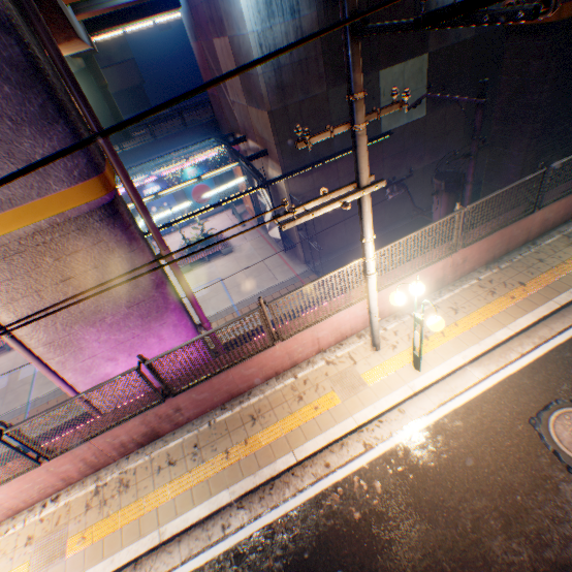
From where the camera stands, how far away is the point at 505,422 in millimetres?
6259

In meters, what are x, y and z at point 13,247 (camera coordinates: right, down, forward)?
(-4.73, -0.67, 5.69)

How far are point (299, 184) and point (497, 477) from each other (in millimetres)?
15420

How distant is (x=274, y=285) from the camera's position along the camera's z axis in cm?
2023

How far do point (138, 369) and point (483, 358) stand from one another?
7.16 meters

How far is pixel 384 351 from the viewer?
778 cm

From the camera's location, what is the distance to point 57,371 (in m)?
7.39

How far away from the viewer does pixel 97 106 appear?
2928 cm

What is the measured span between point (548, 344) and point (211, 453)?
25.0 feet

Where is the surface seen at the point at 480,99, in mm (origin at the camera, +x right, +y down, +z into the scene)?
(5059, -4846, 8659)

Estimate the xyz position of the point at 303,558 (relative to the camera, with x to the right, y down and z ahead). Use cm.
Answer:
(28, 446, 540)

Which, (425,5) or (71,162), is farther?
(425,5)

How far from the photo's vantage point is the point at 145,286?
7.09 m

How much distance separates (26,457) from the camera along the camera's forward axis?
258 inches

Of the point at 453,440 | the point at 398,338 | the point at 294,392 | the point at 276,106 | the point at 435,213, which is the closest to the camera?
the point at 453,440

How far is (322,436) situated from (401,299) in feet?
10.2

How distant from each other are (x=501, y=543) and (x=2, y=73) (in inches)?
390

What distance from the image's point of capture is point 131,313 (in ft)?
23.9

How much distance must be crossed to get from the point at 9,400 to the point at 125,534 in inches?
669

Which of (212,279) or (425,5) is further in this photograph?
(212,279)

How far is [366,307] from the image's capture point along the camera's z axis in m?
7.31

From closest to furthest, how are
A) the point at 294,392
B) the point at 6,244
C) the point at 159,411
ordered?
the point at 6,244 → the point at 159,411 → the point at 294,392
